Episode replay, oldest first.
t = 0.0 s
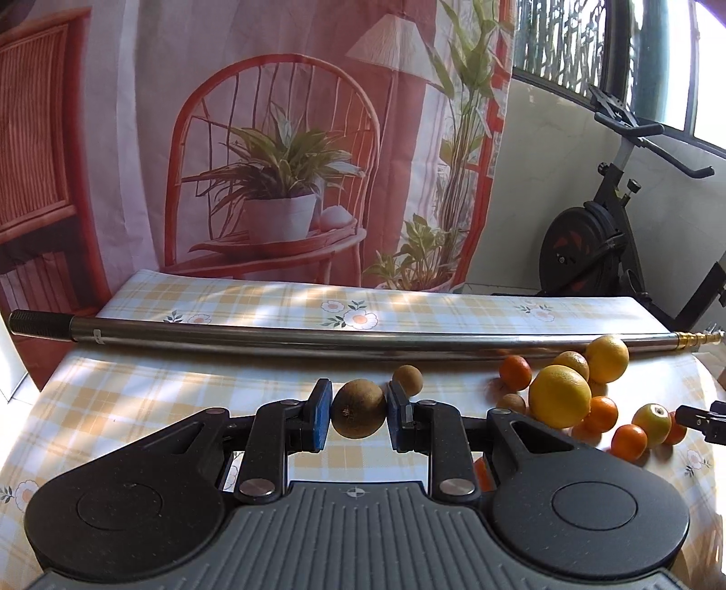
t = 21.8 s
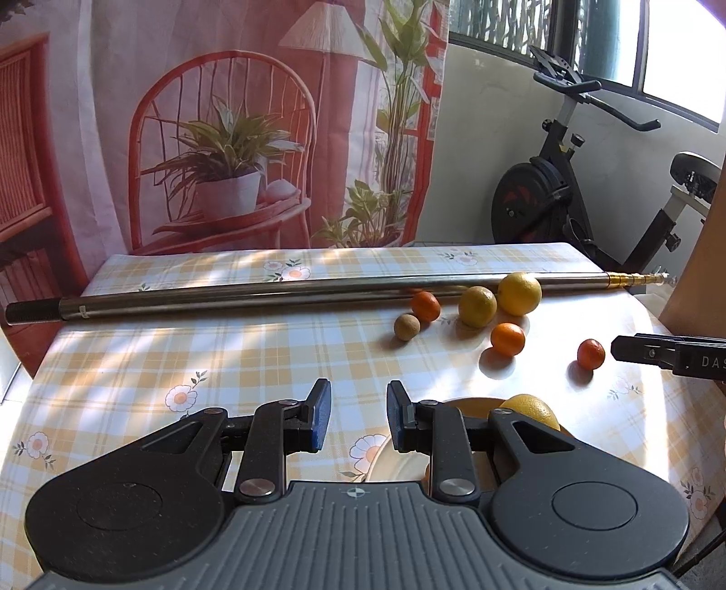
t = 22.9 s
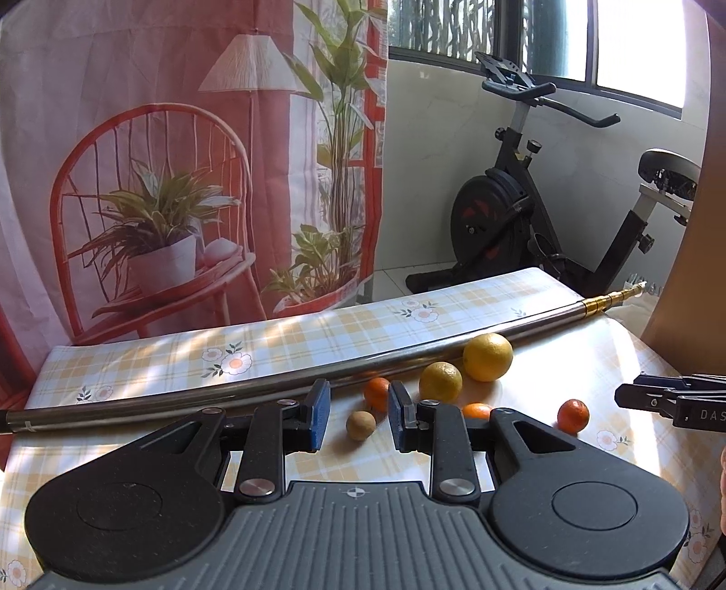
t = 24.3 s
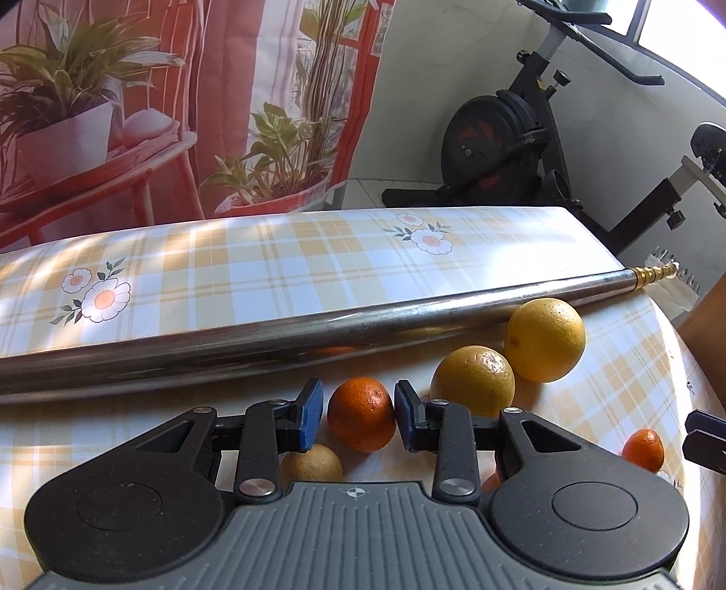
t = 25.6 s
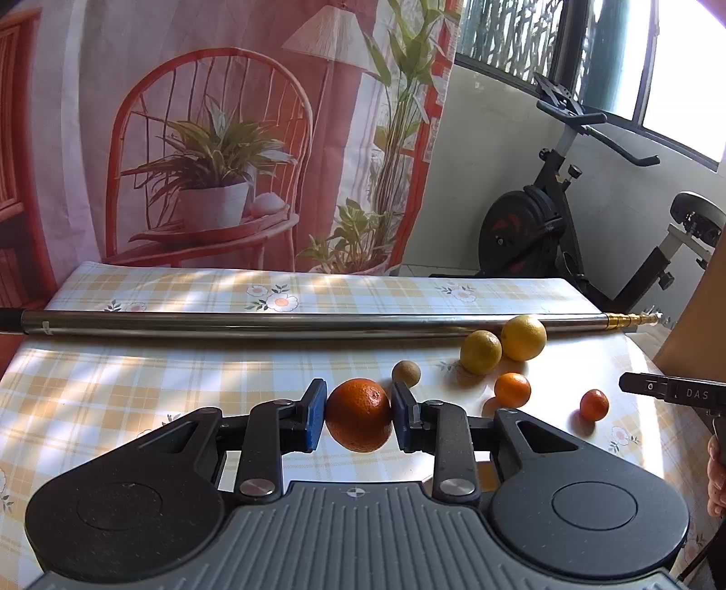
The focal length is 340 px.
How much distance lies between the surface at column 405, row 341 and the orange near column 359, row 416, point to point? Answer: 10.1 in
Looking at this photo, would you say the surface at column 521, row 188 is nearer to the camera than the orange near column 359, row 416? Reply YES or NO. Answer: NO
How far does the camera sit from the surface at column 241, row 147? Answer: 21.0 in
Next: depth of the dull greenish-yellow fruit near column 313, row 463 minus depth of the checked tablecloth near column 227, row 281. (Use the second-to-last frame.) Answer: -3.4 in
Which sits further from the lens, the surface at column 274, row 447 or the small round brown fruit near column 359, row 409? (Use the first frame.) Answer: The small round brown fruit near column 359, row 409
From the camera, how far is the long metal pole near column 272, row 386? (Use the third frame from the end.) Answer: 13.0 in
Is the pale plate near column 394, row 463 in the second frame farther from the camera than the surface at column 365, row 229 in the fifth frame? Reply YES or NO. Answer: NO
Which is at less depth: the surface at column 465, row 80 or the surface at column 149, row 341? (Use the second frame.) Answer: The surface at column 149, row 341
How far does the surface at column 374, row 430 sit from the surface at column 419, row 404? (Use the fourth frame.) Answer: 1.2 in
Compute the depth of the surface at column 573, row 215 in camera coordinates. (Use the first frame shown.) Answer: 45.5 in
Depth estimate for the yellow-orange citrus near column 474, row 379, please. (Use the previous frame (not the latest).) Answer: 6.1 in
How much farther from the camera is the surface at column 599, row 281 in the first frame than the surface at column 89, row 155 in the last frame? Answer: 26.3 in
